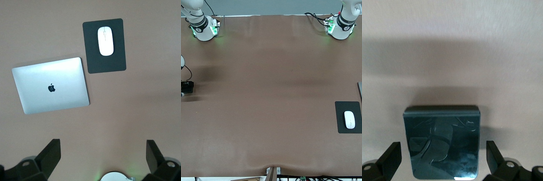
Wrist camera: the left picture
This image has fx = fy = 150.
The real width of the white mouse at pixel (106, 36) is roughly 0.06 m.
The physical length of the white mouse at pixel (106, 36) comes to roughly 0.11 m.
